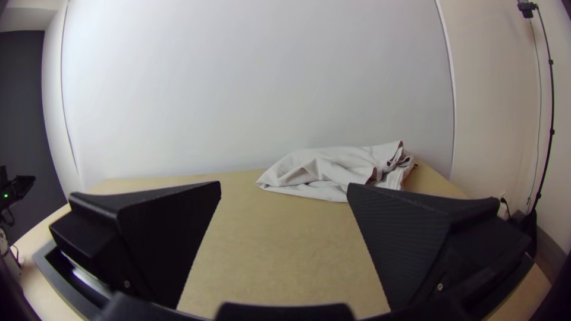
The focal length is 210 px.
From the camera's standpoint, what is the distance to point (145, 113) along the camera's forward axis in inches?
23.84

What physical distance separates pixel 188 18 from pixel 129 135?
0.487 m

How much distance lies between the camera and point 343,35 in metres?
0.520

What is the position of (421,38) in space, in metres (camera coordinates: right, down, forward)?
(0.443, -0.314, 0.497)

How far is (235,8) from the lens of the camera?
51.7 cm

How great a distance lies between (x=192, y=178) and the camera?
1.923 ft

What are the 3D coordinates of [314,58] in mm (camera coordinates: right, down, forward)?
(84, -216, 541)

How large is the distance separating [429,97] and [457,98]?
0.143 meters

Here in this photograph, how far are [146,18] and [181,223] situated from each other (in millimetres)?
800

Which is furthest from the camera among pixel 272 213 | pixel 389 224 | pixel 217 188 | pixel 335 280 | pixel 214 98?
pixel 214 98

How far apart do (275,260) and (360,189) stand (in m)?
0.203

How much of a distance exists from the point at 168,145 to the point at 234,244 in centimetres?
49.5

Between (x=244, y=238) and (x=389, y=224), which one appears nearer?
(x=389, y=224)

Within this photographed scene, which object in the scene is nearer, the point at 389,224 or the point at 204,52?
the point at 389,224

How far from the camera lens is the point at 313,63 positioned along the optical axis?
544mm

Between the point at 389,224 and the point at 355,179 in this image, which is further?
the point at 355,179

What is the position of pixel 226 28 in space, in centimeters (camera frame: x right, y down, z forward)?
(-17.1, -31.9, 53.3)

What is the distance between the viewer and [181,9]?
52.0 centimetres

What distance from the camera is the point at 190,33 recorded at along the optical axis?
1.772 feet

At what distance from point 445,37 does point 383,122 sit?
40.7 cm

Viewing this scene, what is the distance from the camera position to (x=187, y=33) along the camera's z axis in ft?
1.772

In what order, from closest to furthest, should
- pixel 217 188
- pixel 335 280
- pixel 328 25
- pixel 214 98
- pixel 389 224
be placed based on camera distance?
pixel 389 224 → pixel 217 188 → pixel 335 280 → pixel 328 25 → pixel 214 98

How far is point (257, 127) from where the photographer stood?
1.941 feet
